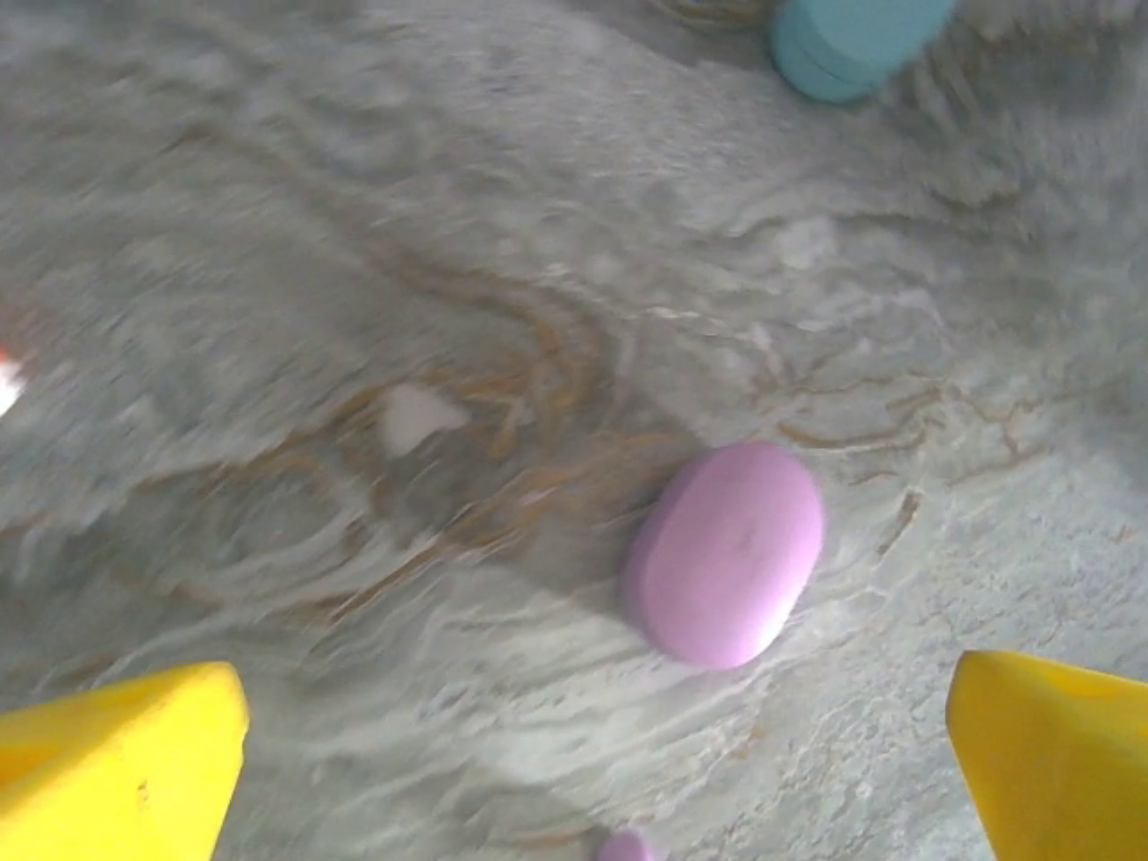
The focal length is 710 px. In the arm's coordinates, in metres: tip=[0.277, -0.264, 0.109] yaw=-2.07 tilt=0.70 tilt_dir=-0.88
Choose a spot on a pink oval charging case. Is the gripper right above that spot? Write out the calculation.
Pink oval charging case: pixel (727, 547)
Where the gripper would land: (483, 637)
Error right in the picture ≈ 0.054 m
Error up in the picture ≈ 0.022 m
Picture right, in the arm's axes = (cos(yaw), sin(yaw)) = (cos(-2.07), sin(-2.07)) = (-0.479, -0.878)
Picture up, in the arm's axes = (-sin(yaw), cos(yaw)) = (0.878, -0.479)
Move = error right × picture right + error up × picture up = 0.054 × (-0.479, -0.878) + 0.022 × (0.878, -0.479) = (-0.007, -0.058) m
New position = tip + move = (0.277, -0.264) + (-0.007, -0.058) = (0.270, -0.322) m
Distance to move = √((-0.007)² + (-0.058)²) = 0.058 m
Lined up (within 0.02 m)? 0.058 ≥ 0.02, so no
